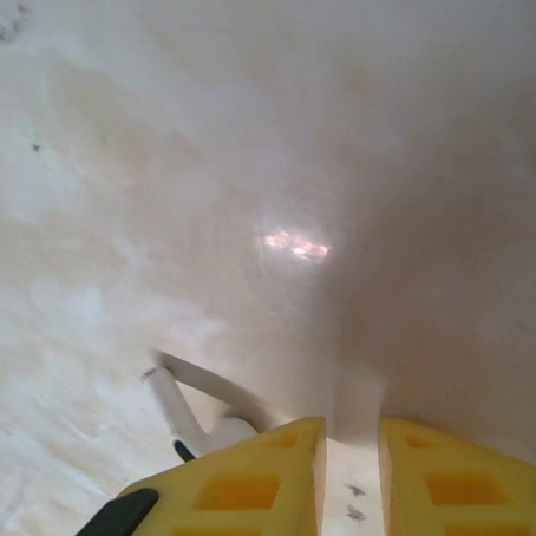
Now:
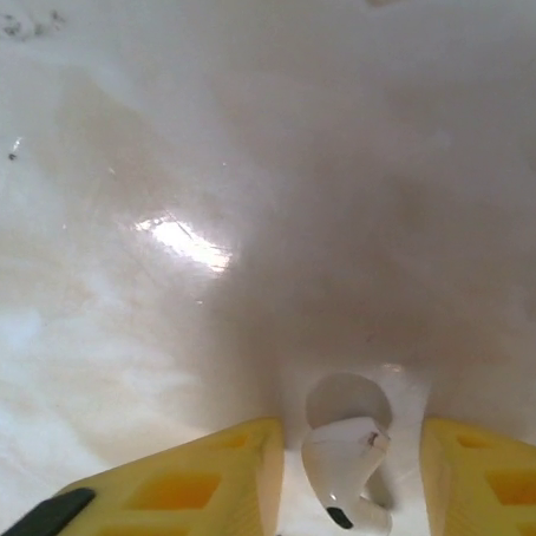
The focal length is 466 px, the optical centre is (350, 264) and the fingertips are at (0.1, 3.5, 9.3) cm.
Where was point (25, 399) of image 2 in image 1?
[112, 369]
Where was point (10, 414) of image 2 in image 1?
[108, 385]
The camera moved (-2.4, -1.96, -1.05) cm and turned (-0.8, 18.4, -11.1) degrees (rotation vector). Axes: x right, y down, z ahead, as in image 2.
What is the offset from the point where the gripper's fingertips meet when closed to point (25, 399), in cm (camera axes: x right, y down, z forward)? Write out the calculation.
In image 1: (112, 369)
Lens distortion: small
Corrected for the turn = (112, 369) rotated by (0.8, -18.4, 11.1) degrees = (-144, 312)
Parallax in x = -144 - 25 = -169 px
Pixels from centre = -144 - 350 = -494 px
Depth = (focal length * move right - pixels from centre * move ahead) / parallax = (466 * (-2.4) - (-494) * (-1.05)) / (-169) = (-1118.4 - 518.7) / (-169) = -1637.1 / (-169) = 9.7 cm
Right of the camera = (x - centre x) * depth / focal length = (25 - 350) * 9.7 / 466 = -6.8 cm
Down from the camera = (y - centre y) * depth / focal length = (399 - 264) * 9.7 / 466 = 2.8 cm
Offset = (right, down, depth) - fingertips = (-6.8, 2.8, 9.7) - (0.1, 3.5, 9.3) = (-6.9, -0.7, 0.4) cm
Is that point where the fingertips would close? no
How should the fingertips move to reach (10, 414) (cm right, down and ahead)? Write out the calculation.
In image 1: (108, 385)
Lens distortion: small
Corrected for the turn = (108, 385) rotated by (0.8, -18.4, 11.1) degrees = (-154, 332)
Parallax in x = -154 - 10 = -164 px
Pixels from centre = -154 - 350 = -504 px
Depth = (focal length * move right - pixels from centre * move ahead) / parallax = (466 * (-2.4) - (-504) * (-1.05)) / (-164) = (-1118.4 - 529.2) / (-164) = -1647.6 / (-164) = 10.0 cm
Right of the camera = (x - centre x) * depth / focal length = (10 - 350) * 10.0 / 466 = -7.3 cm
Down from the camera = (y - centre y) * depth / focal length = (414 - 264) * 10.0 / 466 = 3.2 cm
Offset = (right, down, depth) - fingertips = (-7.3, 3.2, 10.0) - (0.1, 3.5, 9.3) = (-7.4, -0.3, 0.7) cm
Is that point where the fingertips would close? no
